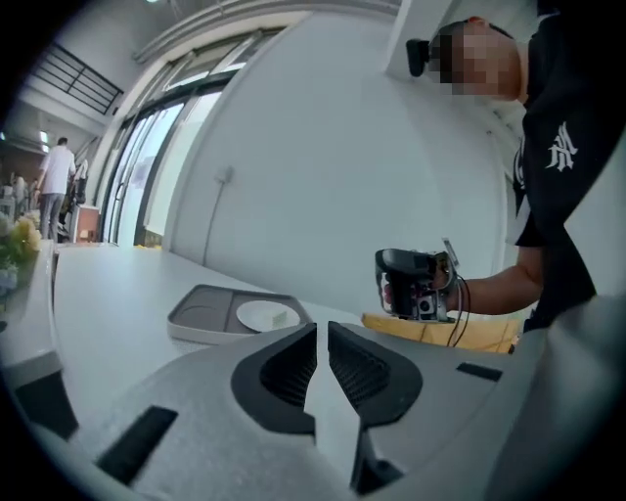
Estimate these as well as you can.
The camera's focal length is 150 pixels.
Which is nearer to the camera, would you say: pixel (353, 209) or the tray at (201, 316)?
the tray at (201, 316)

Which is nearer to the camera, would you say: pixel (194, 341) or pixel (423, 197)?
pixel (194, 341)

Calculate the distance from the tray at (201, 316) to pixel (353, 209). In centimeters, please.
about 72.5 centimeters

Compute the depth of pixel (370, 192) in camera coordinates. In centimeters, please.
about 71.9 centimeters

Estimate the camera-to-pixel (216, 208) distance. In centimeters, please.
about 72.8 centimeters

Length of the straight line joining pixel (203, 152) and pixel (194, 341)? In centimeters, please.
about 108.8 centimeters

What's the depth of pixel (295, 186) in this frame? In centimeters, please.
about 72.1 centimeters

